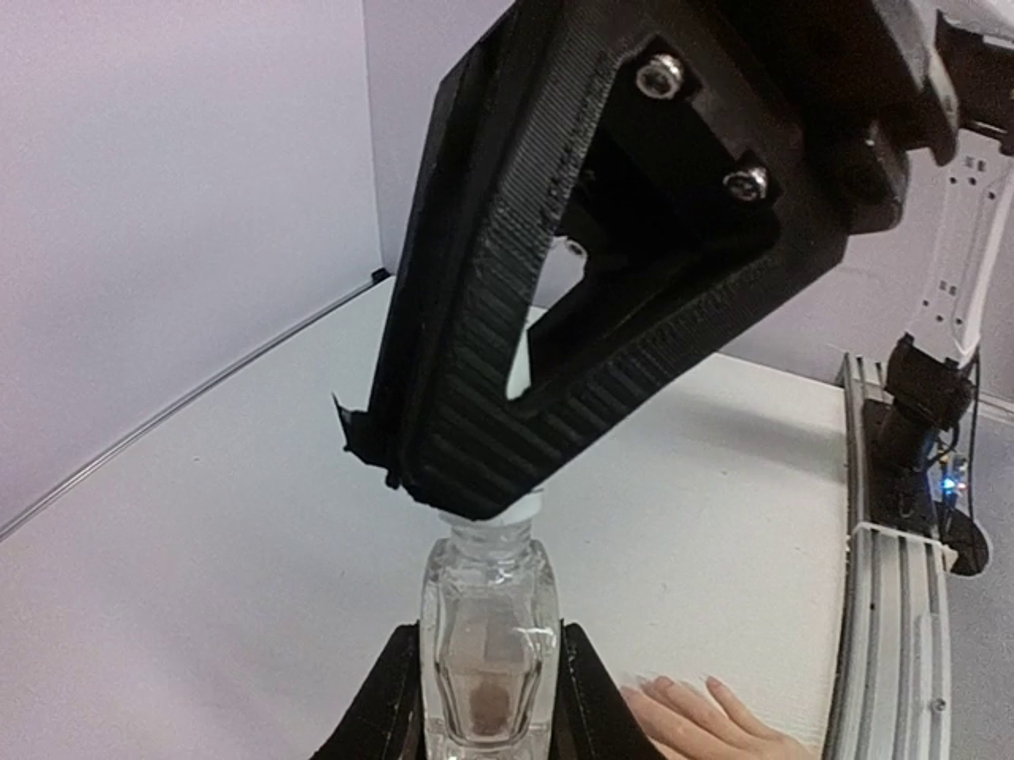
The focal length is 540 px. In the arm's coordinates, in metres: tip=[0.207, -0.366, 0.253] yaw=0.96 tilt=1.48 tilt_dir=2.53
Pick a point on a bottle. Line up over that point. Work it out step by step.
Bottle: at (491, 610)
Going straight down, the gripper lands at: (495, 643)
Error right in the image ≈ 0.000 m
Error up in the image ≈ -0.004 m
Image right, in the arm's axes = (cos(yaw), sin(yaw)) = (cos(0.96), sin(0.96)) = (0.574, 0.819)
Image up, in the arm's axes = (-sin(yaw), cos(yaw)) = (-0.819, 0.574)
Move = error right × image right + error up × image up = 0.000 × (0.574, 0.819) + (-0.004) × (-0.819, 0.574) = (0.003, -0.002) m
Target = tip + move = (0.207, -0.366) + (0.003, -0.002) = (0.210, -0.368) m
Length of the move = √(0.003² + (-0.002)²) = 0.004 m
Lined up already (within 0.02 m)? 0.004 < 0.02, so yes
